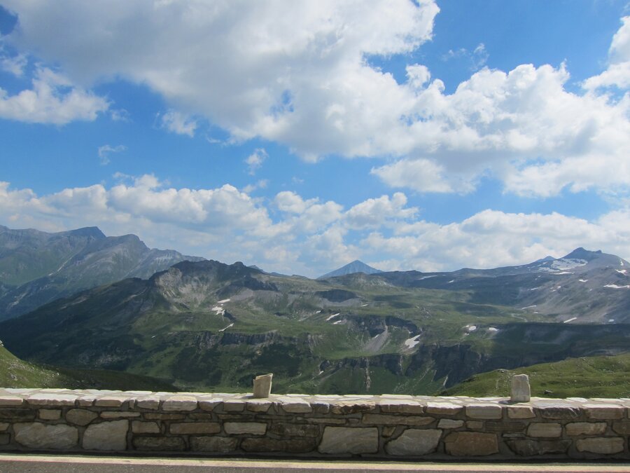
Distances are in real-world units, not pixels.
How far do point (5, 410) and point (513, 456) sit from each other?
1102cm

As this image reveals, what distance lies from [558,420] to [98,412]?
996 centimetres

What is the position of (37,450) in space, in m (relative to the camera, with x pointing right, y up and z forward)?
(-5.97, -4.59, 9.90)

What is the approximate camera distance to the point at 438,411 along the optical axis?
391 inches

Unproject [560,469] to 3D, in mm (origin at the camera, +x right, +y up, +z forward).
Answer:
(4930, -4684, 9242)

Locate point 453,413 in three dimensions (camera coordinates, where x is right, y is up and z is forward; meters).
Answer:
(2.98, -3.81, 9.92)

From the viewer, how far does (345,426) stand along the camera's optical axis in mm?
9977

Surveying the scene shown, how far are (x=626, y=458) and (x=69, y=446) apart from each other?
12029 mm

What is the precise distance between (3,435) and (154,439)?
3243mm

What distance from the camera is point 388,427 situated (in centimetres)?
997

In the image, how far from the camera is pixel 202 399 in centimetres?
1029

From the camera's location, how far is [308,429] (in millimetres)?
9992

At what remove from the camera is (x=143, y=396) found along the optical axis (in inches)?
415

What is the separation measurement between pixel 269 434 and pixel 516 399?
18.5ft

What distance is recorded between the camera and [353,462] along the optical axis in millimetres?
9531

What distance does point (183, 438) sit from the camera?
10.0 metres

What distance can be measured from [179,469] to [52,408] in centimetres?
330

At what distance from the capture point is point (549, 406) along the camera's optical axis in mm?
10094
